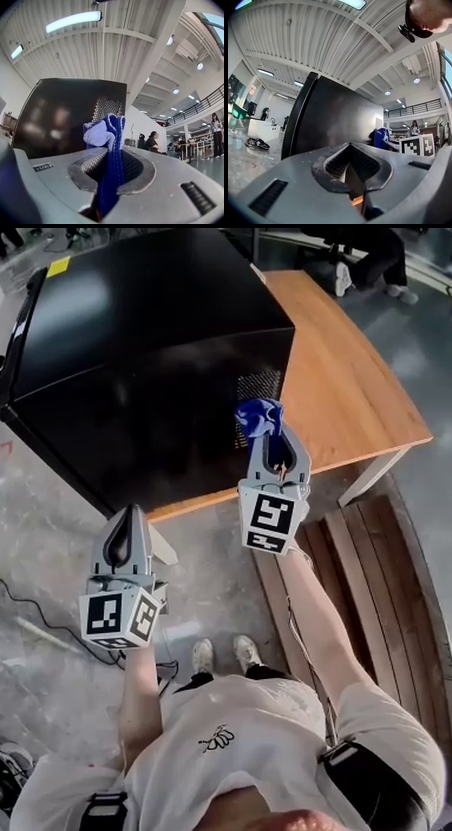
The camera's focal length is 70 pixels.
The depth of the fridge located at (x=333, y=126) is 20.1 cm.
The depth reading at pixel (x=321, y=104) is 20.0 cm.
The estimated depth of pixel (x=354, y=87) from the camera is 232.1 cm.
